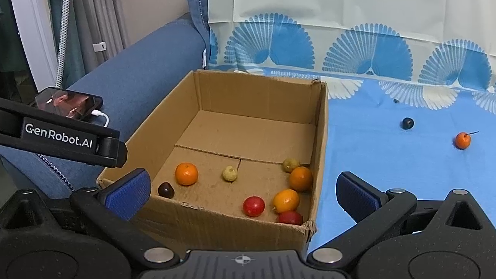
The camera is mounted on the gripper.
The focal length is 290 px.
> Find the depth of the blue cloth seen at column 132, row 83.
A) 1556 mm B) 2631 mm C) 544 mm D) 920 mm
C) 544 mm
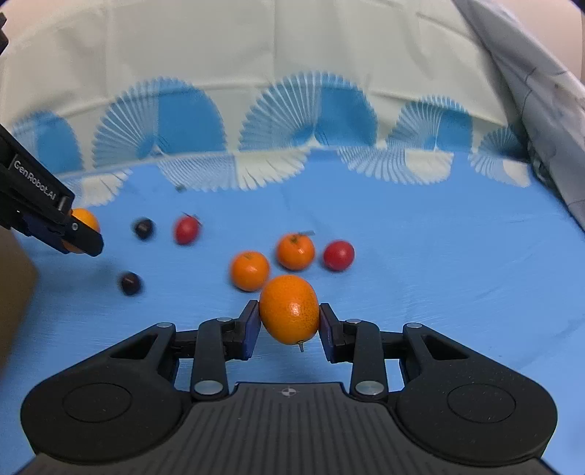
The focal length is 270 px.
> Find the depth of the orange seen at column 251, row 268.
A) 239 mm B) 95 mm C) 151 mm
A) 239 mm
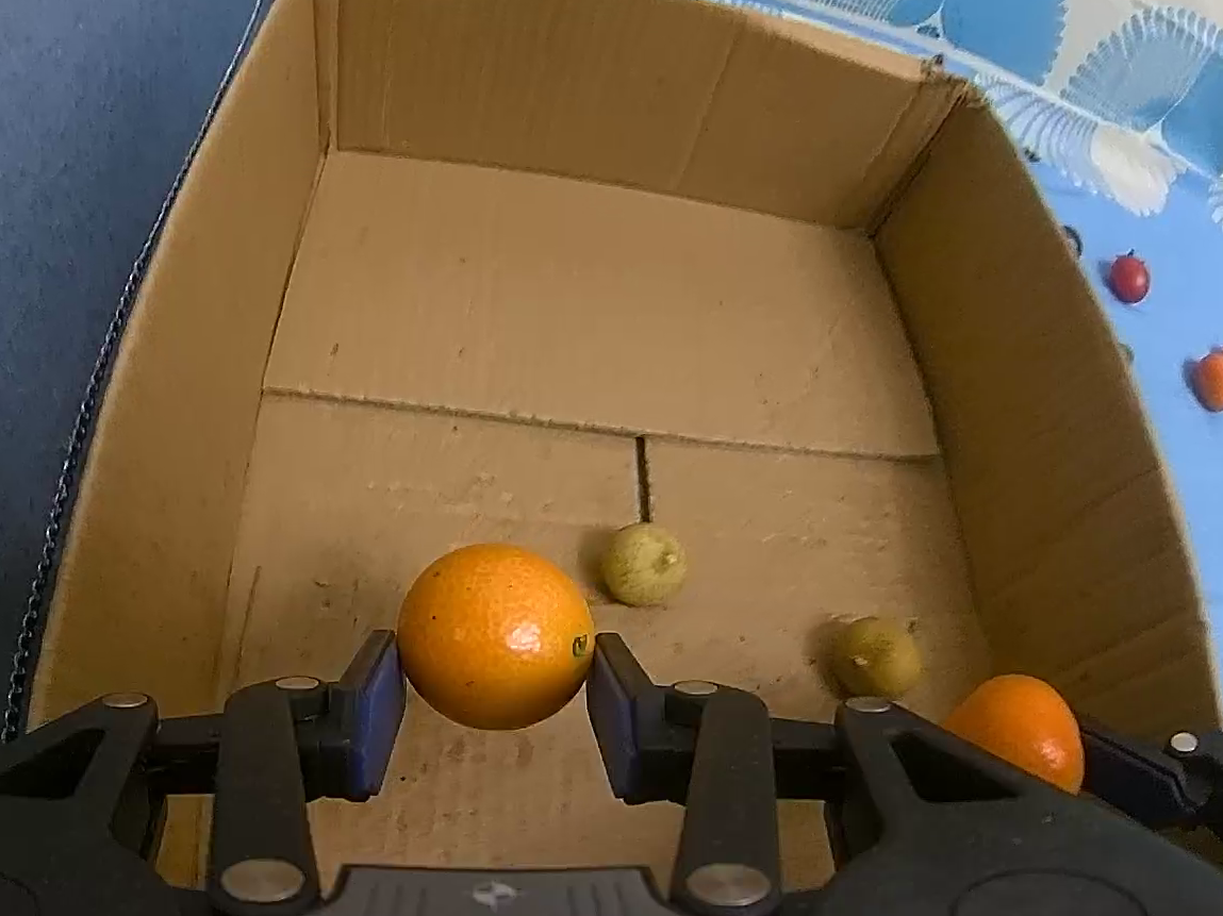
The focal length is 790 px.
> Find the depth of the round orange citrus fruit seen at column 495, row 629.
A) 560 mm B) 1154 mm C) 132 mm D) 271 mm
C) 132 mm
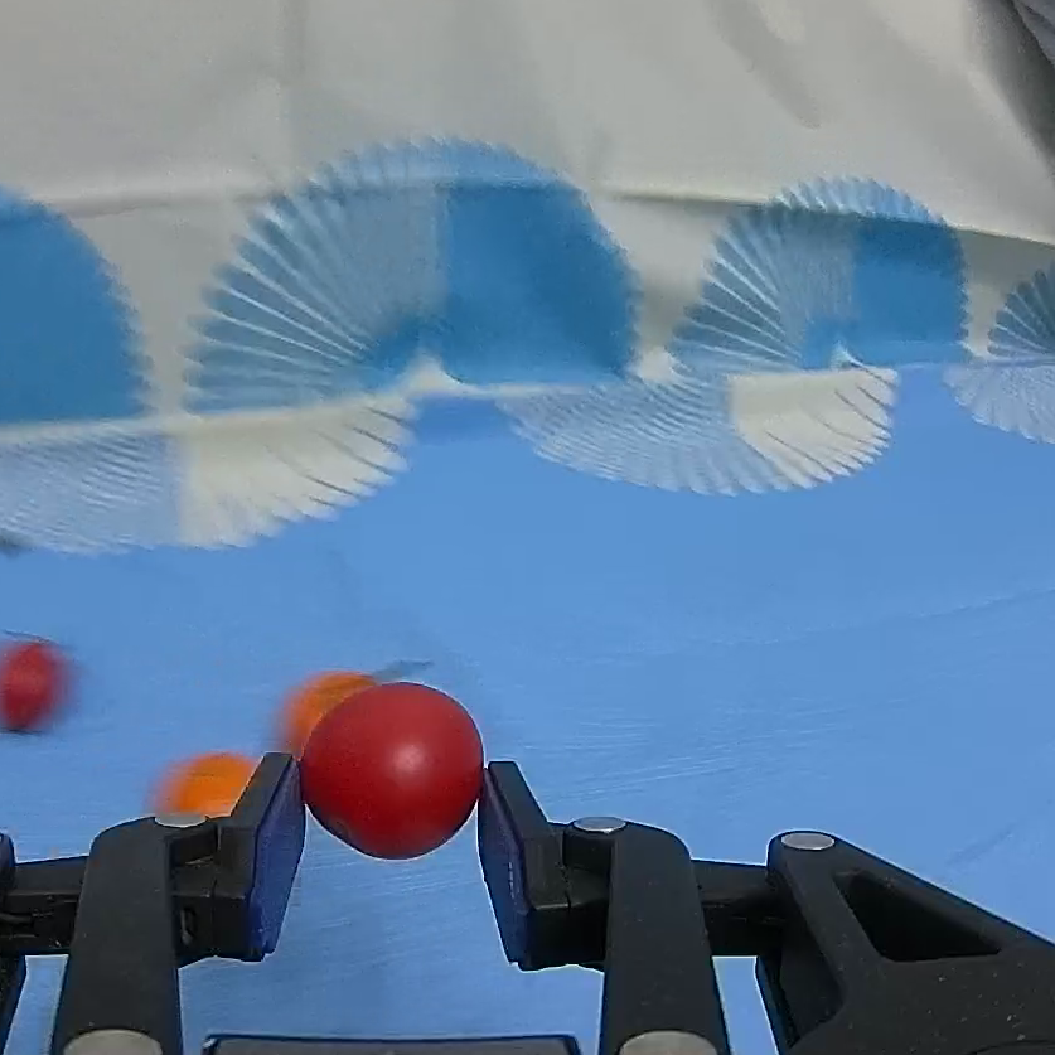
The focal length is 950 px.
> Find the depth of the orange seen at column 202, row 784.
A) 133 mm B) 66 mm C) 539 mm D) 268 mm
D) 268 mm
